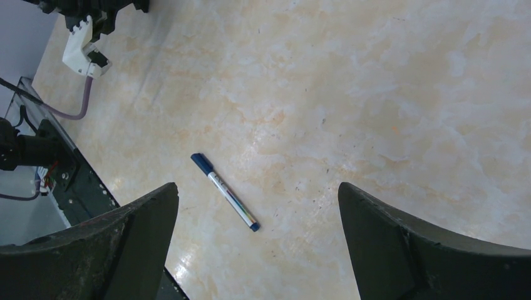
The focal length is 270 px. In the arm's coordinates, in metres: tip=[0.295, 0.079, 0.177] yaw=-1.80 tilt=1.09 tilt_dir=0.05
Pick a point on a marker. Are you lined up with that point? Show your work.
Marker: pixel (200, 159)
Spot straight below the gripper: (332, 191)
Offset right in the picture: about -0.182 m
Offset up in the picture: about 0.046 m
Picture right, in the arm's axes = (cos(yaw), sin(yaw)) = (cos(-1.80), sin(-1.80)) = (-0.227, -0.974)
Picture up, in the arm's axes = (-sin(yaw), cos(yaw)) = (0.974, -0.227)
Move = offset right * picture right + offset up * picture up = -0.182 * (-0.227, -0.974) + 0.046 * (0.974, -0.227) = (0.086, 0.167) m
New position = tip + move = (0.295, 0.079) + (0.086, 0.167) = (0.381, 0.246) m
Length of the move = sqrt(0.086^2 + 0.167^2) = 0.188 m
Lined up (within 0.02 m)? 0.188 >= 0.02, so no
